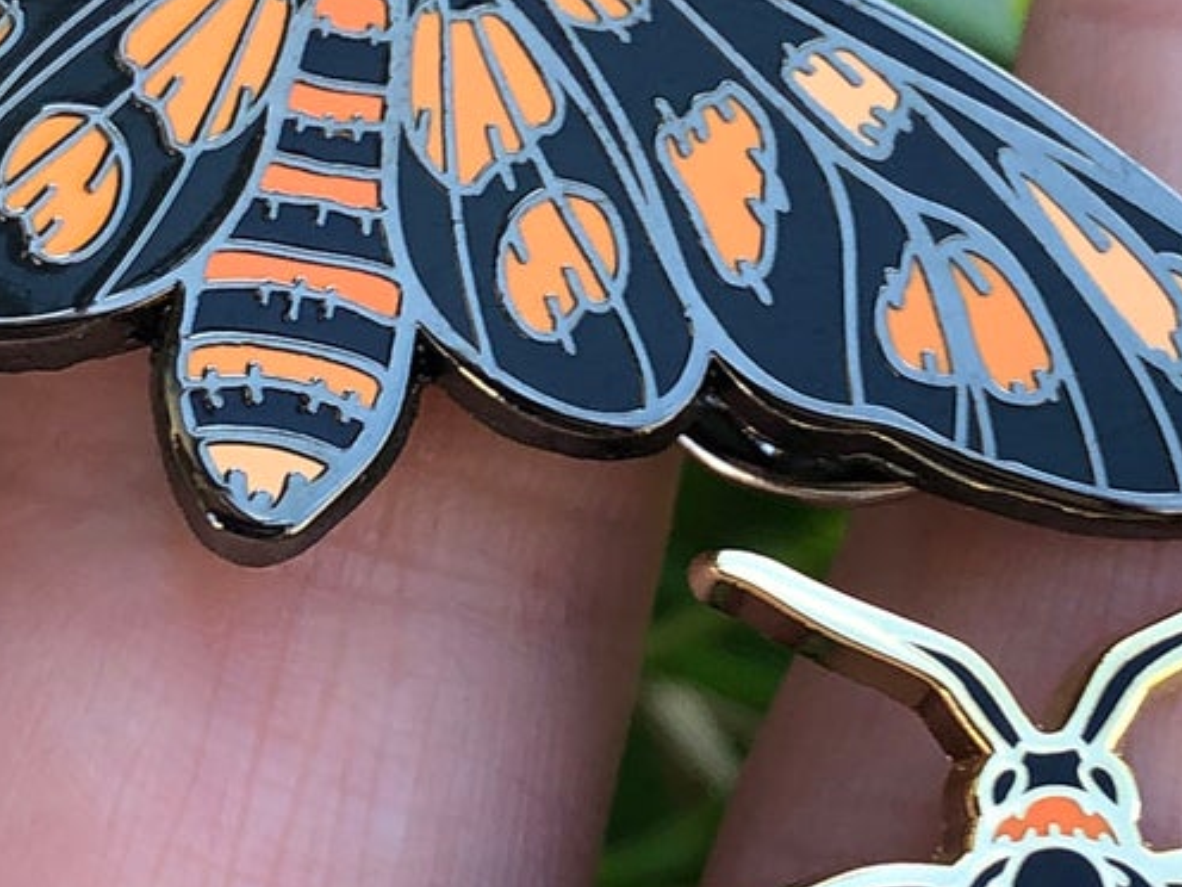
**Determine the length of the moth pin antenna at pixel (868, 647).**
Probably 1.0 centimetres.

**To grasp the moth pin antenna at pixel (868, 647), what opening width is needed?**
About 0.2 centimetres.

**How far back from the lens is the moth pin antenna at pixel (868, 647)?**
13.1 centimetres or so.

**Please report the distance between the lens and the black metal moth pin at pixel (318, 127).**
Somewhere near 13.4 centimetres.

